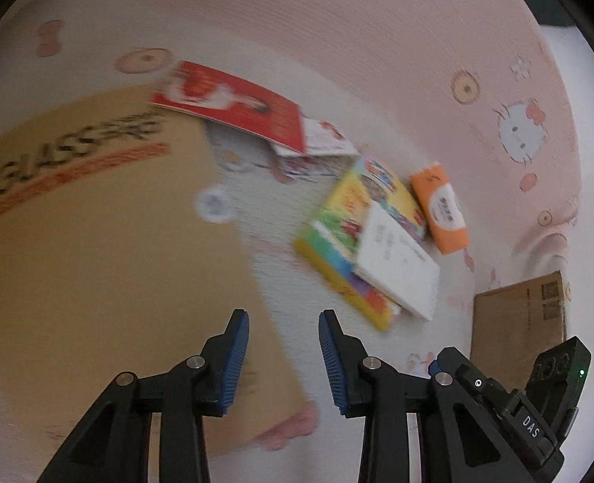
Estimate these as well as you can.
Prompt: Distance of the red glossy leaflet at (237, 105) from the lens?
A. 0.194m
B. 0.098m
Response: A

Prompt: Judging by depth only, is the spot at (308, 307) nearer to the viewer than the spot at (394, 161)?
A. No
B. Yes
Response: B

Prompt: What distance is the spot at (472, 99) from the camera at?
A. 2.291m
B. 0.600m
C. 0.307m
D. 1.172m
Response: C

